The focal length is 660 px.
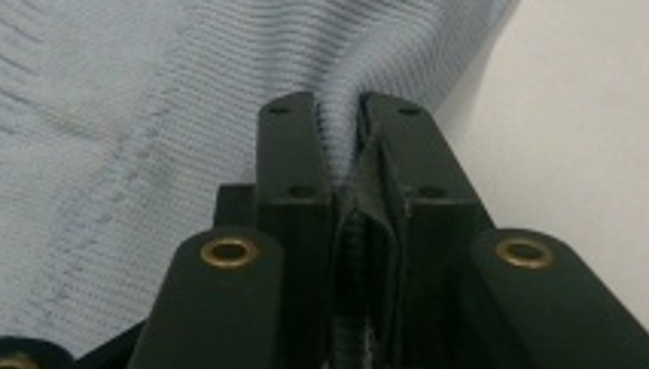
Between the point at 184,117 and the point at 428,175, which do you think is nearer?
the point at 428,175

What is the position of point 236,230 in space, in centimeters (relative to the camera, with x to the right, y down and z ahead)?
(-1.1, 0.5, 7.9)

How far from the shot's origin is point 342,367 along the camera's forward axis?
95mm

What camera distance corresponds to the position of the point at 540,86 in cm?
13.7

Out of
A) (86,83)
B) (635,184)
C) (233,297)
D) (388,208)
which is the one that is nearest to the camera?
(233,297)

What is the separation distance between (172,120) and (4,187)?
0.043m

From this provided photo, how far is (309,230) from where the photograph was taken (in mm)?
84

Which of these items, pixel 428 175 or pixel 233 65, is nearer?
pixel 428 175

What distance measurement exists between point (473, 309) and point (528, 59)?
0.074m

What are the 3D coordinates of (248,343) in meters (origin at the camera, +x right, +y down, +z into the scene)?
(-0.007, 0.015, 0.062)

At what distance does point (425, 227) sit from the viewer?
0.081 meters

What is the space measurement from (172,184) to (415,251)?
0.237 feet

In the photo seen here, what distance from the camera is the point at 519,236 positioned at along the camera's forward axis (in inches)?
3.11

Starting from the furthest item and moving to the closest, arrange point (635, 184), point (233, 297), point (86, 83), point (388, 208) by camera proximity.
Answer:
point (86, 83) > point (635, 184) > point (388, 208) > point (233, 297)

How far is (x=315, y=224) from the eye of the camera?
0.083m

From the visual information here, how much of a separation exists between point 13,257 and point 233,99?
5.9 centimetres

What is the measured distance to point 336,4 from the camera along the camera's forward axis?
0.427 feet

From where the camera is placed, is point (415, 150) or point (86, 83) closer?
point (415, 150)

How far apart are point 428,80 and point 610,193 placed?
0.040m

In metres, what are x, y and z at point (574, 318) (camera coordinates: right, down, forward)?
(0.024, 0.013, 0.066)

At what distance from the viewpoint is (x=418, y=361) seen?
0.087m

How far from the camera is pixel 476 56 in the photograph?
13.7 centimetres
